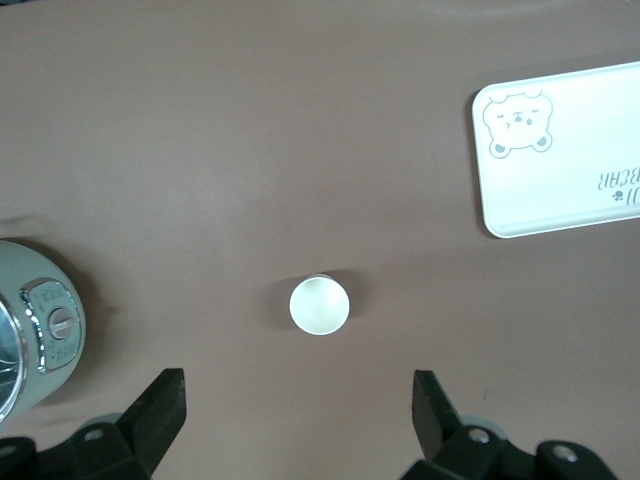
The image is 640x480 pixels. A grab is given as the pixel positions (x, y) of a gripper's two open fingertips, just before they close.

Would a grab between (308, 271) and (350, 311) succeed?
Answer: Yes

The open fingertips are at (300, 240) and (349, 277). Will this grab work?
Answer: No

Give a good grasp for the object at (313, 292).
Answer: [[287, 301], [351, 300]]

